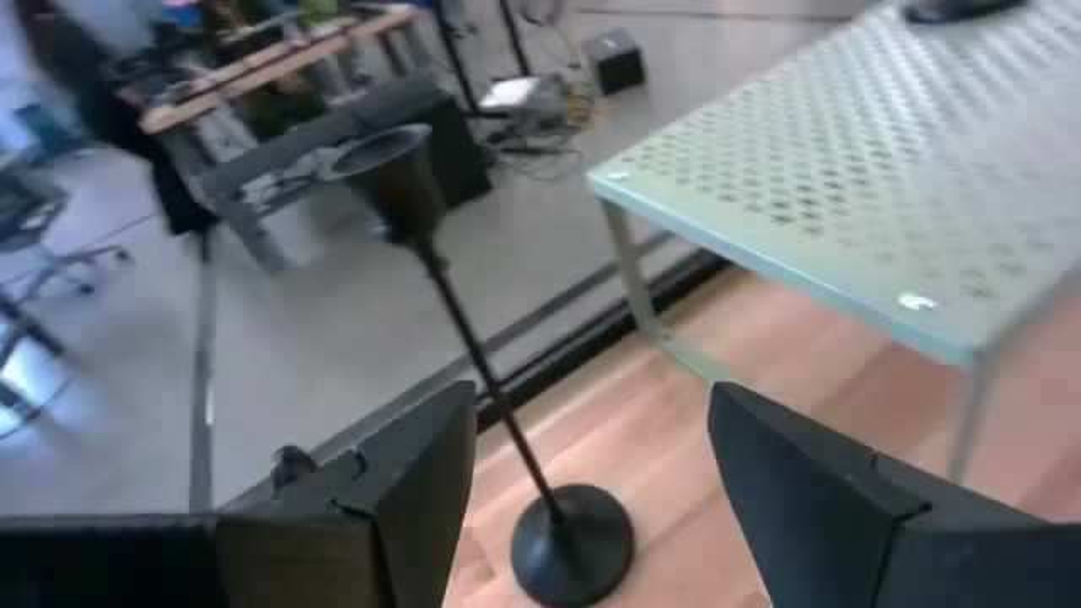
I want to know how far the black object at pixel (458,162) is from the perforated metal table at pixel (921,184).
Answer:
97.4 inches
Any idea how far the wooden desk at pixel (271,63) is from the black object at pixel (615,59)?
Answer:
70.2 inches
